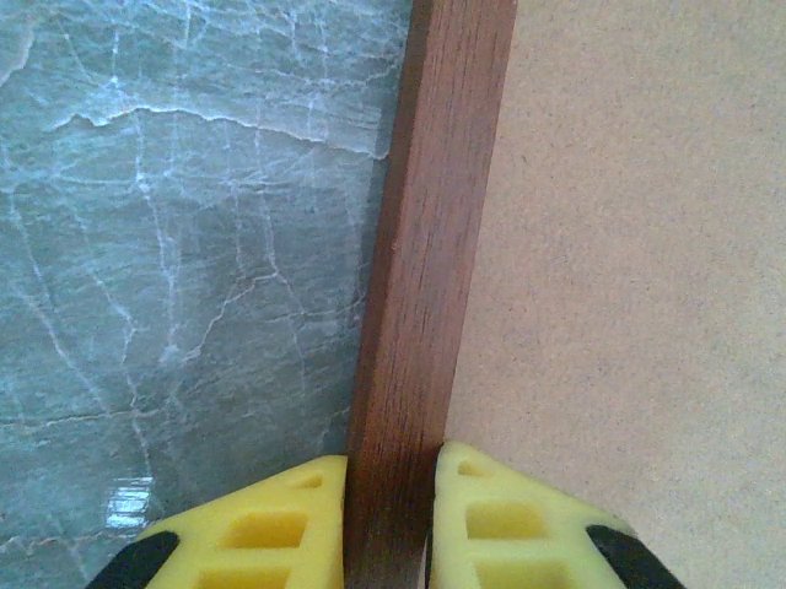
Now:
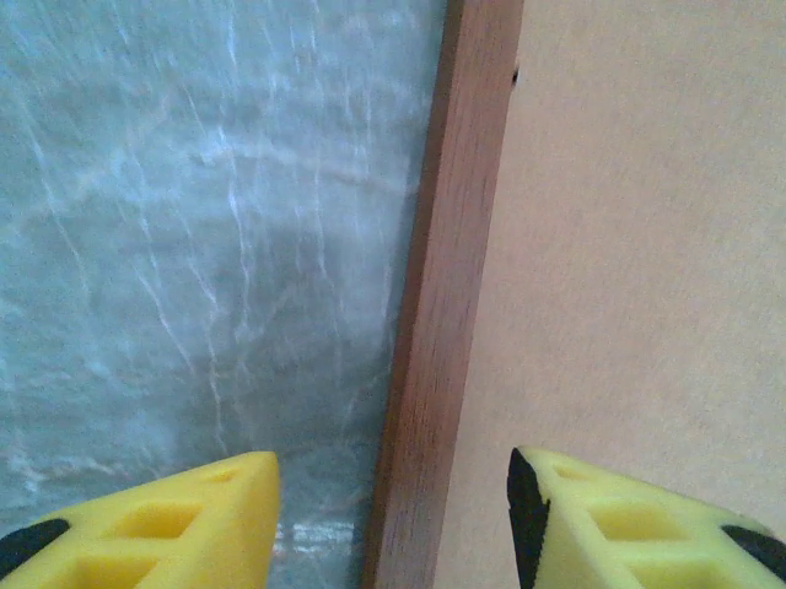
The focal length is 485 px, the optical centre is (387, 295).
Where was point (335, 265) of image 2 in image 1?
[291, 259]
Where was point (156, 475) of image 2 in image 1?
[71, 547]
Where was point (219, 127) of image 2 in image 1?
[111, 72]
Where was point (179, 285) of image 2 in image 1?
[76, 298]
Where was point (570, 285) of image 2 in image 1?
[596, 267]
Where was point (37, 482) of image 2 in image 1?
out of view
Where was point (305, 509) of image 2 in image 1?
hidden
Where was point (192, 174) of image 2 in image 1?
[78, 143]
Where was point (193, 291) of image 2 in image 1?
[96, 305]
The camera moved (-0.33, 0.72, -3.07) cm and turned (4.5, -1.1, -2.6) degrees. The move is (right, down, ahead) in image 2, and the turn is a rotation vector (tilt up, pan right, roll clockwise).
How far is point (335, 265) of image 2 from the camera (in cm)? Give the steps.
Match in image 1: (291, 259)
Lens distortion: small
With the camera's turn undone = (291, 259) rotated by (-4.5, 1.1, 2.6) degrees = (302, 293)
Disparity in x = 302 - 335 = -33 px
Pixels from centre = 302 - 387 = -85 px
Depth = (focal length * move right - pixels from centre * move ahead) / disparity = (485 * (-0.33) - (-85) * (-3.07)) / (-33) = (-160.05 - 260.95) / (-33) = -421 / (-33) = 12.8 cm
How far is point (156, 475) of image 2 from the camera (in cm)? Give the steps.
Match in image 1: (71, 547)
Lens distortion: small
With the camera's turn undone = (71, 547) rotated by (-4.5, 1.1, 2.6) degrees = (58, 579)
Disparity in y = 579 - 475 = 104 px
Pixels from centre = 579 - 295 = 284 px
Depth = (focal length * move down - pixels from centre * move ahead) / disparity = (485 * 0.72 - 284 * (-3.07)) / 104 = (349.2 - (-871.88)) / 104 = 1221.08 / 104 = 11.7 cm
